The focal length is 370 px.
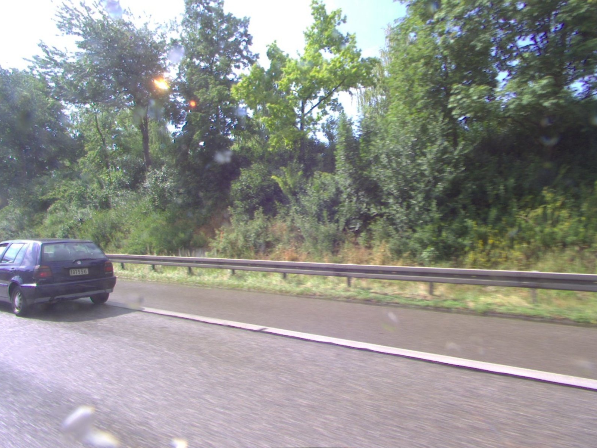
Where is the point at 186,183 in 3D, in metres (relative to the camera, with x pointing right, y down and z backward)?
(-6.48, -2.24, -21.53)

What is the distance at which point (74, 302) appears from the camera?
8196 mm

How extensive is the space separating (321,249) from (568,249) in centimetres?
735

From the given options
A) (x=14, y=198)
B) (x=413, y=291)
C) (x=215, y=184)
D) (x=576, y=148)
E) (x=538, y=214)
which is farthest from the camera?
(x=14, y=198)

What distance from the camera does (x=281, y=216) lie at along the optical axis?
15735 mm

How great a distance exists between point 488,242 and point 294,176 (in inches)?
341

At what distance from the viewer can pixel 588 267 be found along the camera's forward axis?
29.5ft

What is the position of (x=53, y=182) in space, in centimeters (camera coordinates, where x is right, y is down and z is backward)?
(-2069, -336, -3183)

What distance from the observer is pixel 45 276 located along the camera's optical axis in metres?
6.68

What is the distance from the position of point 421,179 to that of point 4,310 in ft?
37.2

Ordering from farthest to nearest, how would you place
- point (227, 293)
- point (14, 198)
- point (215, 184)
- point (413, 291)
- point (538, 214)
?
point (14, 198) > point (215, 184) > point (538, 214) > point (227, 293) > point (413, 291)

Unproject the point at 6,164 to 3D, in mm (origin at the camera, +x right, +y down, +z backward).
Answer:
(-27511, -5351, -35782)

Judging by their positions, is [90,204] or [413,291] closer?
[413,291]

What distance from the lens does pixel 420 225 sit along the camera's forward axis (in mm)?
11539

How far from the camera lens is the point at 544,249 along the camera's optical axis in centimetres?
967

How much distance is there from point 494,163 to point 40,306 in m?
12.3

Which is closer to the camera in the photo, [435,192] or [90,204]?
[435,192]

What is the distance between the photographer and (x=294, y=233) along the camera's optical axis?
1435 centimetres

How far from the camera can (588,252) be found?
9253mm

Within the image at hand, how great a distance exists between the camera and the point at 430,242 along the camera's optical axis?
1102 centimetres

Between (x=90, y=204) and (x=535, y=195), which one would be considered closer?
(x=535, y=195)

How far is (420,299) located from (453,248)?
3.73 metres

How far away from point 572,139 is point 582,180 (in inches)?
85.5
